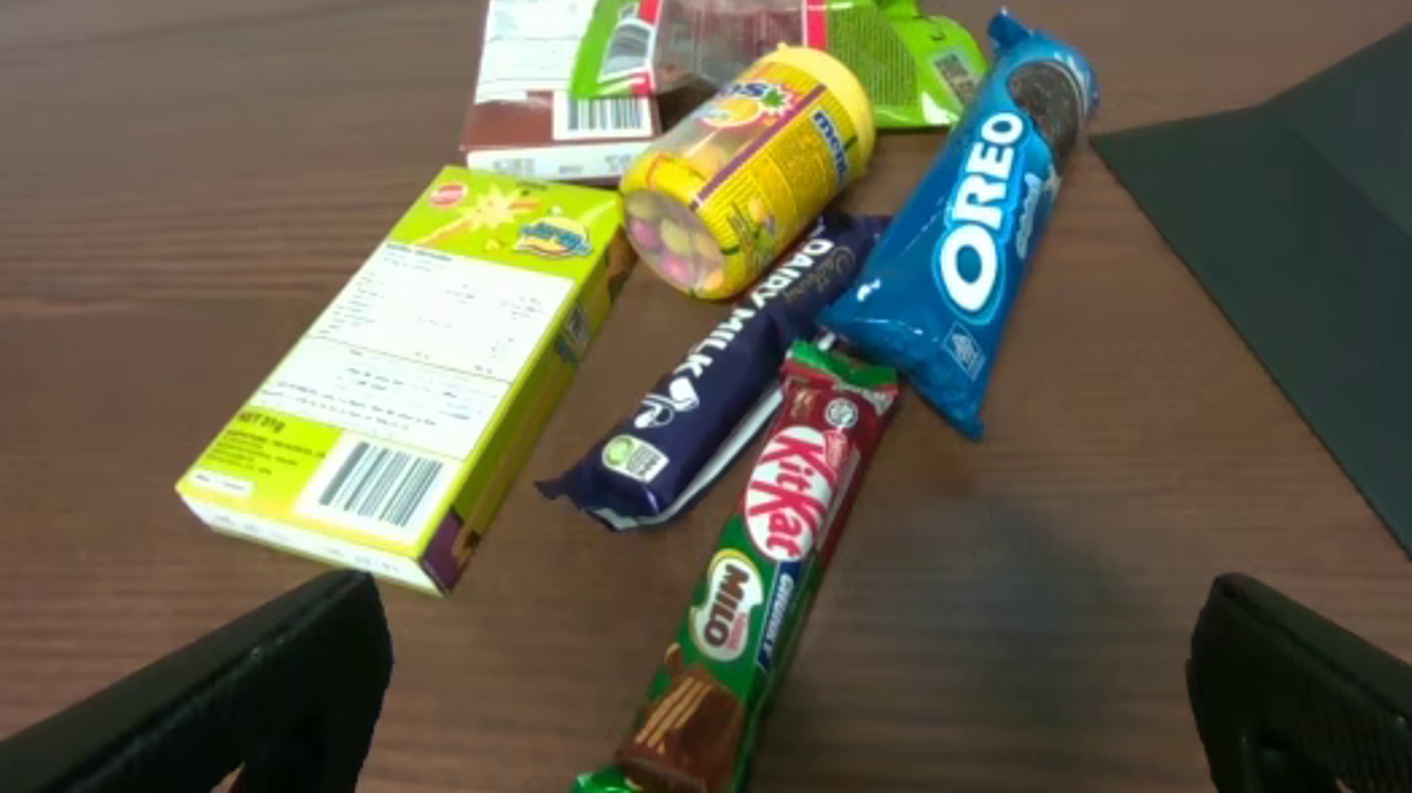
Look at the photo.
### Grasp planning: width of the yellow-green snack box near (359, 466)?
Roughly 0.080 m

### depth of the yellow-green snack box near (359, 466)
Roughly 0.239 m

